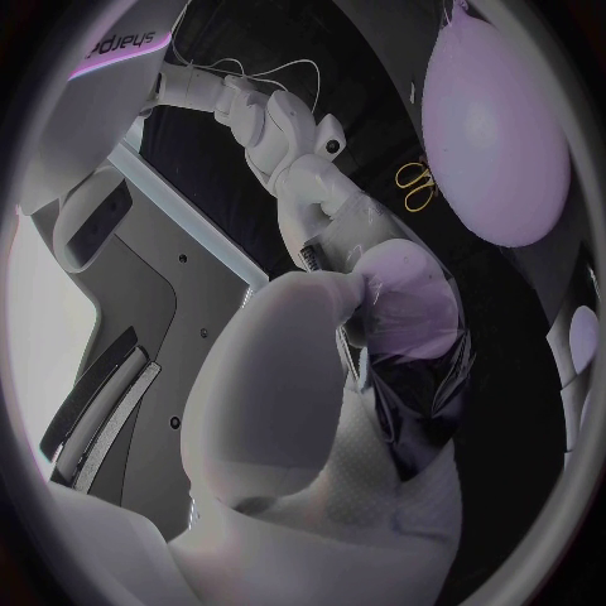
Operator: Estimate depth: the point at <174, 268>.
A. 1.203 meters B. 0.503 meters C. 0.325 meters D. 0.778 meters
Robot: A.
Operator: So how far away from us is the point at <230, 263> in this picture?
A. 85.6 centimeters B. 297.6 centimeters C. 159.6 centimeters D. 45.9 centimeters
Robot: C.
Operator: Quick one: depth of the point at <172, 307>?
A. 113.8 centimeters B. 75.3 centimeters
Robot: A.
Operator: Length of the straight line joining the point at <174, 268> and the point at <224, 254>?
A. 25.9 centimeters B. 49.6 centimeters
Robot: B.
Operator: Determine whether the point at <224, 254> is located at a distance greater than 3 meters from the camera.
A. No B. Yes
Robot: A.
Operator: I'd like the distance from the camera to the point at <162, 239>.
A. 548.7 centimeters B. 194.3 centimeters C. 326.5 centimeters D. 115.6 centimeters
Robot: D.
